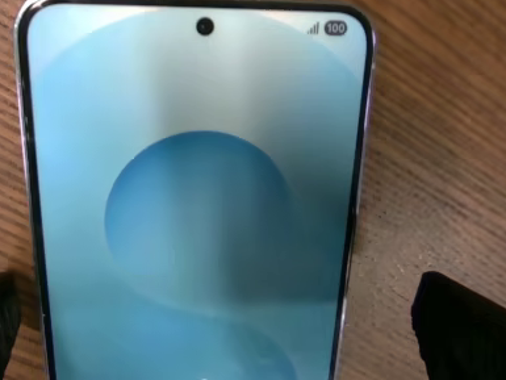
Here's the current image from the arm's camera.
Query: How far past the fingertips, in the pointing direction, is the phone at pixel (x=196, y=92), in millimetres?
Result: 13 millimetres.
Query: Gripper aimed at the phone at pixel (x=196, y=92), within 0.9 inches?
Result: No.
